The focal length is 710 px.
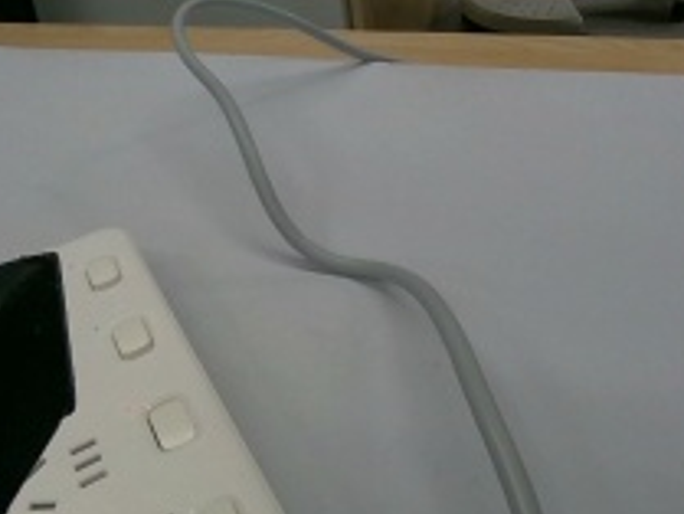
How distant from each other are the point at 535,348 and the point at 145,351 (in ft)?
0.434

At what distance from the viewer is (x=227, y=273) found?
30.3 centimetres

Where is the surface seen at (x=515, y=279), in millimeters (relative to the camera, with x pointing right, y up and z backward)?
(67, -9, -278)

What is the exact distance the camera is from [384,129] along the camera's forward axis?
38.2cm

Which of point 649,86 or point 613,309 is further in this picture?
point 649,86

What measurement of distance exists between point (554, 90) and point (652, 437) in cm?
23.0

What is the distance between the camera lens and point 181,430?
0.674 ft

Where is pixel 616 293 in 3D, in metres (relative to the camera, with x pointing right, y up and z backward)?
(0.102, -0.013, -0.266)

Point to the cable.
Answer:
(355, 270)

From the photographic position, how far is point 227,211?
340mm

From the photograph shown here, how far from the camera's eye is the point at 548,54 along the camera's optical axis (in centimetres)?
46.4

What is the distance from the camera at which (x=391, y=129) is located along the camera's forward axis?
381 millimetres

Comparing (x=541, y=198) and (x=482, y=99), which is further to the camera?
(x=482, y=99)

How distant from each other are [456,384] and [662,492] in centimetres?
6.9

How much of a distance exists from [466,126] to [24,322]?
318 mm

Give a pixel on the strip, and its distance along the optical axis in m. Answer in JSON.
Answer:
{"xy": [142, 495], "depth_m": 0.189}

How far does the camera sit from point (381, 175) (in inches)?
13.63

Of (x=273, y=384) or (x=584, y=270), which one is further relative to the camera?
(x=584, y=270)

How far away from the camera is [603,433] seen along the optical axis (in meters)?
0.220
